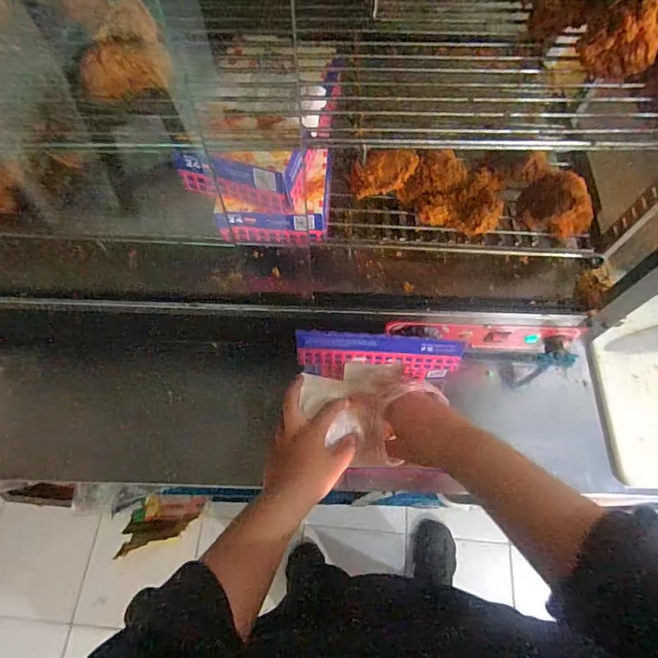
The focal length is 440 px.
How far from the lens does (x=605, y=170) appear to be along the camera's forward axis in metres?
0.56

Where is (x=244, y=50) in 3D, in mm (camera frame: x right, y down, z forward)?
(-88, -290, 459)

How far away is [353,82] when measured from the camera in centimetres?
49.7

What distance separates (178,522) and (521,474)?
88.4cm

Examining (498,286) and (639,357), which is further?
(639,357)

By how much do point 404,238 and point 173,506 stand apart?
0.88 meters

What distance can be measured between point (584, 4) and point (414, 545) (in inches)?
49.37

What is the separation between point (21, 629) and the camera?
1317mm

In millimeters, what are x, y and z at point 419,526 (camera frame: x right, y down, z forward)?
(262, 571, 1277)

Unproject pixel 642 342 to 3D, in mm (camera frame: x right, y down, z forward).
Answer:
(432, 18, 609)

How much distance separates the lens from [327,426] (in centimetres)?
50.7

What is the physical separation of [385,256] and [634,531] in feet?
1.14

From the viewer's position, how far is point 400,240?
537 mm

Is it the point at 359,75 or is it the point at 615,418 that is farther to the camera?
the point at 615,418

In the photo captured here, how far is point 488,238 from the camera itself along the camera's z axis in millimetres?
543

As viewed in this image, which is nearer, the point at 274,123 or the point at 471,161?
the point at 274,123

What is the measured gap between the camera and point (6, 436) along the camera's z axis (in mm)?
630

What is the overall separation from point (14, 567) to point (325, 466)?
53.07 inches

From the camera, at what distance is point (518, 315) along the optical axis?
0.50m

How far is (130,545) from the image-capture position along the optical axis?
101.3 cm

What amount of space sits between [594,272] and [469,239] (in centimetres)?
14.8

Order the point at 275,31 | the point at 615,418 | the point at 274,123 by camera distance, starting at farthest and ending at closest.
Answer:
the point at 615,418
the point at 275,31
the point at 274,123

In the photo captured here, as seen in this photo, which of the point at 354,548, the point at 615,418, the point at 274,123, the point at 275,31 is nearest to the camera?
the point at 274,123
